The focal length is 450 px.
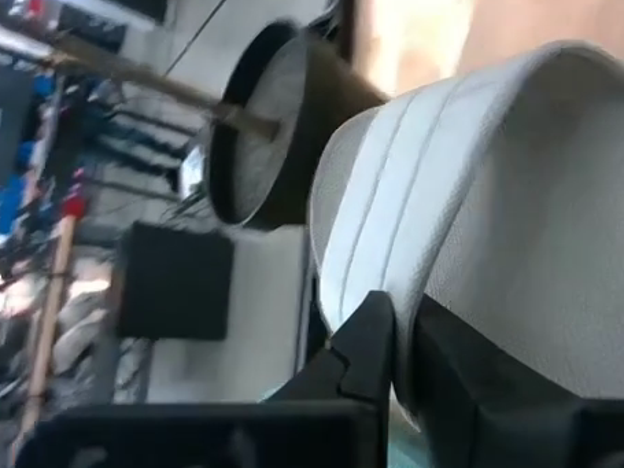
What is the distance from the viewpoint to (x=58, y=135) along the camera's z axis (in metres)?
2.591

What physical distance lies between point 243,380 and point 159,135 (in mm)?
1868

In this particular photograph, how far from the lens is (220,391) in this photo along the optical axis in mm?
2496

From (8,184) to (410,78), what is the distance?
2.753 metres

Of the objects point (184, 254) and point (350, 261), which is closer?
point (350, 261)

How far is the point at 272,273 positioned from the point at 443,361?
218.0 cm

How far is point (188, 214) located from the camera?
3.095 metres

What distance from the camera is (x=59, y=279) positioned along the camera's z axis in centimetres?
247.8

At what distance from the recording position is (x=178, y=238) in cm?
250.4

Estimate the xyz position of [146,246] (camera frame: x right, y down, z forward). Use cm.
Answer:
(-85.8, 6.4, 240.9)

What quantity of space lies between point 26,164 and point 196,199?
3.042 feet

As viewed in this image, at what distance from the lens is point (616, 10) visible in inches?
5.37

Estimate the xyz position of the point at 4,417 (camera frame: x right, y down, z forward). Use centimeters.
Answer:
(-169.1, 101.8, 261.9)

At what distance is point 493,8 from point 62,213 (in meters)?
2.846

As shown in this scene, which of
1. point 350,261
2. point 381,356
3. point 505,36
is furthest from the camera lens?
point 505,36

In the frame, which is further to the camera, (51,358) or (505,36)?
(51,358)

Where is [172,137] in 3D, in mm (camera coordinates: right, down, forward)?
(-985, -683, 3266)

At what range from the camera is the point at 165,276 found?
2.443 m

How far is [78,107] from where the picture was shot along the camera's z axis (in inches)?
104.14

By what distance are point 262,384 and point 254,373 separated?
0.111 metres

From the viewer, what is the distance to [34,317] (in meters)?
2.534

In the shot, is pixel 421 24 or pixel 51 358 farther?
pixel 51 358

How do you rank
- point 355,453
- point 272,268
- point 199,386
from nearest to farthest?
point 355,453 < point 272,268 < point 199,386
